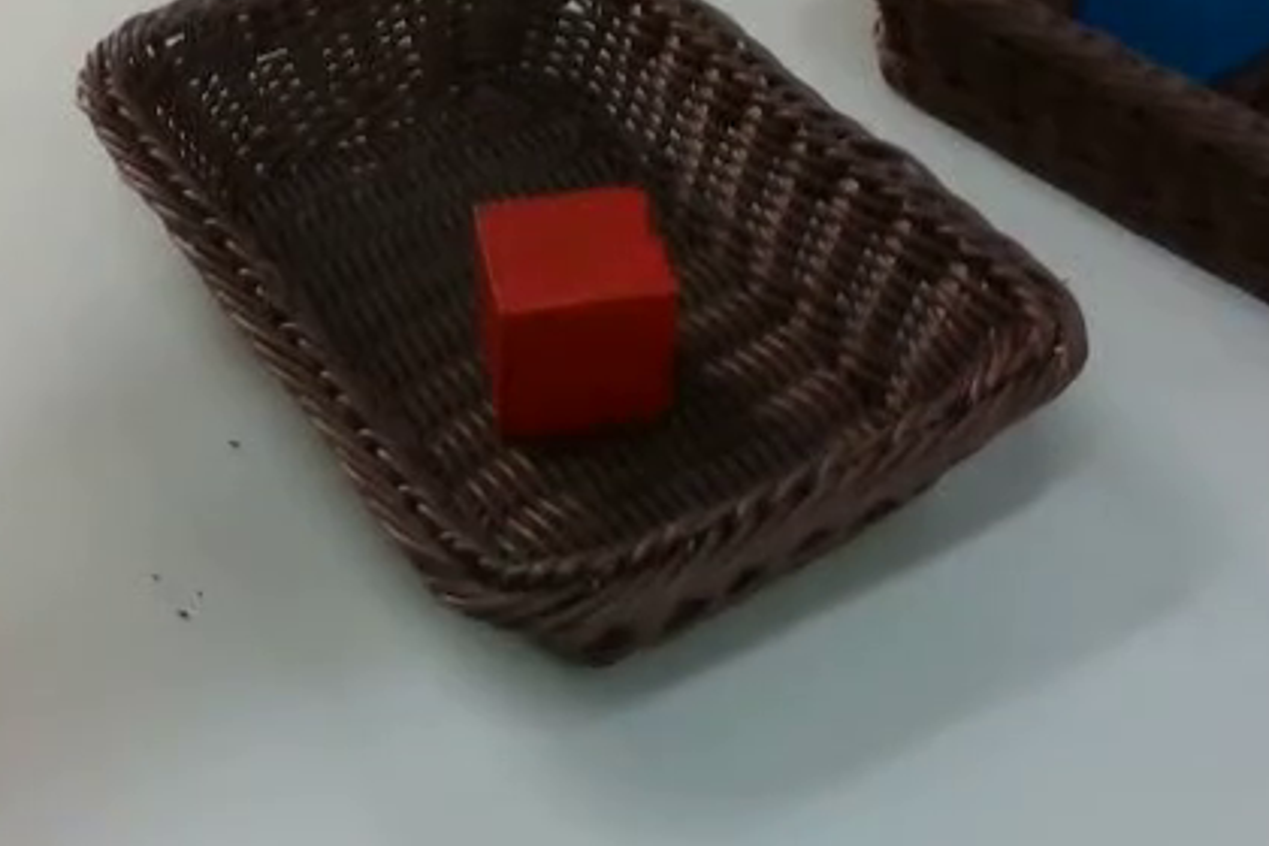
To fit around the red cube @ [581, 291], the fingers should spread 5.3 cm.
